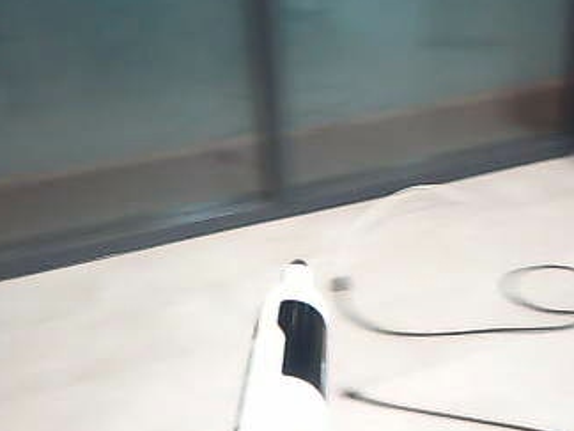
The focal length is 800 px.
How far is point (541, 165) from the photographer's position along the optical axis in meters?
2.781

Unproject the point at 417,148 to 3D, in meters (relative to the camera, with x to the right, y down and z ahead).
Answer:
(0.419, -0.217, 2.579)

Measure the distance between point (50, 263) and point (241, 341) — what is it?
0.733m

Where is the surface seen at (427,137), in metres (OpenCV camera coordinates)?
(0.453, -0.251, 2.573)

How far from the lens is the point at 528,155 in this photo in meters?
2.720

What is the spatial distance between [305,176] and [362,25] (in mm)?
480

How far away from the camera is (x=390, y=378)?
1667 millimetres

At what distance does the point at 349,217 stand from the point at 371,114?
1.064 ft

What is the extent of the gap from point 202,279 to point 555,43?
4.513 ft

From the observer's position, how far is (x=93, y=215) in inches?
91.83

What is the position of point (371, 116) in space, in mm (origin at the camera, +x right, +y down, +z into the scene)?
(260, -306, 2485)

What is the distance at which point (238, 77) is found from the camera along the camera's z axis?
2.314 metres

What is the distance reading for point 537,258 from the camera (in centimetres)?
212.4

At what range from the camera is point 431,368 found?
1688 millimetres

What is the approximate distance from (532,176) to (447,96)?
1.398 feet

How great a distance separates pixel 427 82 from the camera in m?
2.501

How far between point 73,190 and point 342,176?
31.81 inches

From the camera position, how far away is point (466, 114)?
2585mm
